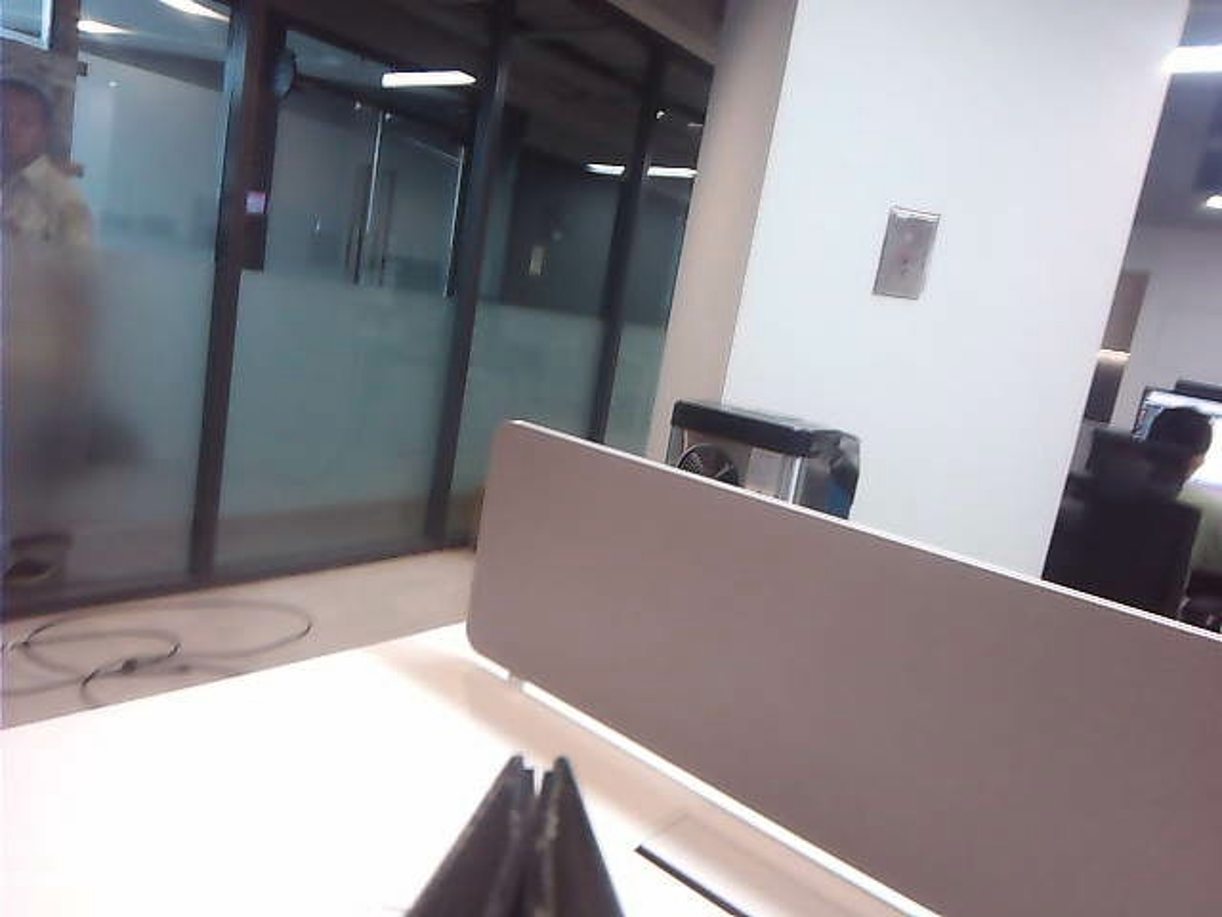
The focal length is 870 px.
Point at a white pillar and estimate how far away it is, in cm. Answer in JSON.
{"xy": [957, 249], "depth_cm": 214.3}
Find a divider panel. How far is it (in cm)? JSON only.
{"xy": [862, 667], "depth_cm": 83.0}
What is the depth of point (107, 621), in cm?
278.3
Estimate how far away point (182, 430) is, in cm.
306.9
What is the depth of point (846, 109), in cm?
210.0
